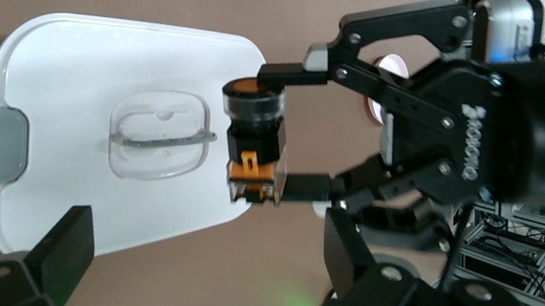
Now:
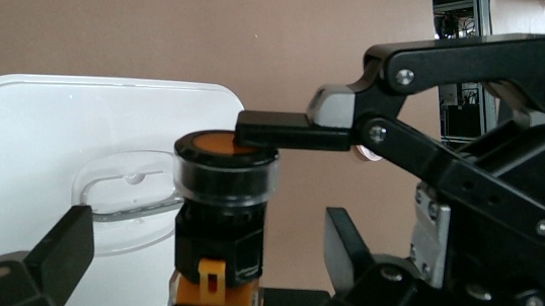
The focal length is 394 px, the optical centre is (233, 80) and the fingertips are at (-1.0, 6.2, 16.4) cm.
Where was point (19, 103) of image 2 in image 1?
[67, 39]
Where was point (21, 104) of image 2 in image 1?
[68, 40]
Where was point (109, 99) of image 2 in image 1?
[143, 42]
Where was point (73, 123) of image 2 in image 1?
[112, 60]
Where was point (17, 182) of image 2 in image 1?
[65, 108]
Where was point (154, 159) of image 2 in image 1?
[181, 100]
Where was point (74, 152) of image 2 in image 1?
[112, 87]
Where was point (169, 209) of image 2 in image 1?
[195, 142]
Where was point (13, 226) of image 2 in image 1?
[63, 144]
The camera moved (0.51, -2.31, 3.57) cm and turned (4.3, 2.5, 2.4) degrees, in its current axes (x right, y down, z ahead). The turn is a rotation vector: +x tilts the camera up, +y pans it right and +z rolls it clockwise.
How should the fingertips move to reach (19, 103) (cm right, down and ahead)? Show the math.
In image 1: (67, 39)
Lens distortion: small
With the camera's turn undone = (67, 39) rotated by (-4.3, -2.5, -2.4) degrees = (46, 76)
Shift in x = 46 - 19 = 27 px
Pixels from centre = 46 - 233 = -187 px
Depth = (focal length * move right - pixels from centre * move ahead) / shift = (394 * 0.51 - (-187) * 3.57) / 27 = (200.94 - (-667.59)) / 27 = 868.53 / 27 = 32.2 cm
Right of the camera = (x - centre x) * depth / focal length = (19 - 233) * 32.2 / 394 = -17.5 cm
Down from the camera = (y - centre y) * depth / focal length = (103 - 80) * 32.2 / 394 = 1.9 cm
From the fingertips = (right, down, depth) - fingertips = (-17.5, 1.9, 32.2) - (-1.0, 6.2, 16.4) = (-16.5, -4.3, 15.8) cm
Would the fingertips close on that exact spot? no
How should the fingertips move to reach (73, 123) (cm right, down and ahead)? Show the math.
In image 1: (112, 60)
Lens distortion: small
With the camera's turn undone = (112, 60) rotated by (-4.3, -2.5, -2.4) degrees = (93, 95)
Shift in y = 95 - 123 = -28 px
Pixels from centre = 95 - 80 = 15 px
Depth = (focal length * move down - pixels from centre * move ahead) / shift = (394 * (-2.31) - 15 * 3.57) / (-28) = (-910.14 - 53.55) / (-28) = -963.69 / (-28) = 34.4 cm
Right of the camera = (x - centre x) * depth / focal length = (73 - 233) * 34.4 / 394 = -14.0 cm
Down from the camera = (y - centre y) * depth / focal length = (123 - 80) * 34.4 / 394 = 3.8 cm
From the fingertips = (right, down, depth) - fingertips = (-14.0, 3.8, 34.4) - (-1.0, 6.2, 16.4) = (-13.0, -2.4, 18.0) cm
Would the fingertips close on that exact spot? no
